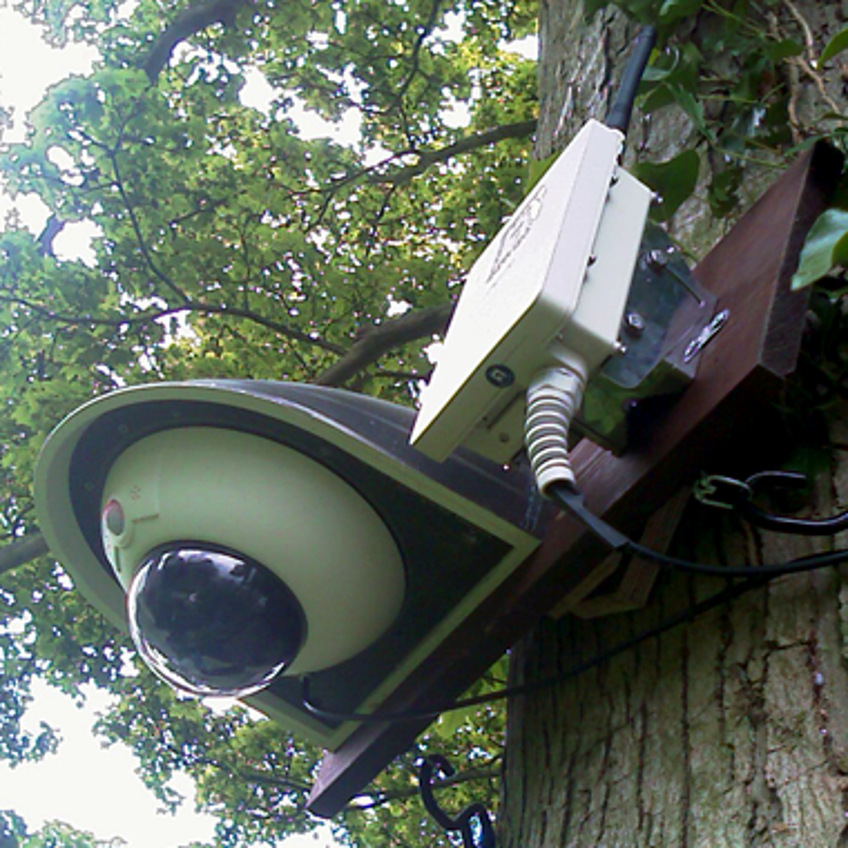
- How wide do my fingers need to spread to hold the camera dome lens at (213, 621)? Use a full sentence.
- The estimated width of the camera dome lens at (213, 621) is 4.0 in.
- Estimate how far from the lens the dome security camera at (275, 536) is. Use a full sentence.
- The distance between the camera and the dome security camera at (275, 536) comes out to 36.7 in.
- The camera dome lens at (213, 621) vs the wifi access point box at (536, 300), which is nearer the lens? Use a full sentence.
- Depth-wise, of the camera dome lens at (213, 621) and the wifi access point box at (536, 300), the nearer is the wifi access point box.
